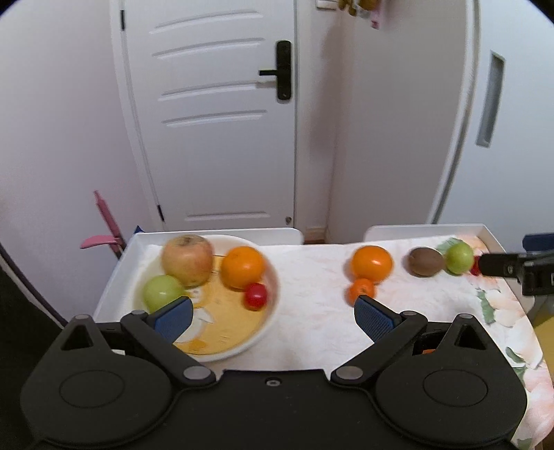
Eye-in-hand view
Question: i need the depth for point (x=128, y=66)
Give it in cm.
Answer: 84.0 centimetres.

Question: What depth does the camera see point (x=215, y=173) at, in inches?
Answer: 49.1 inches.

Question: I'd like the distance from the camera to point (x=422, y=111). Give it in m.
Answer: 0.432 metres.

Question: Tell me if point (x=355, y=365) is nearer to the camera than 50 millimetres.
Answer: No.

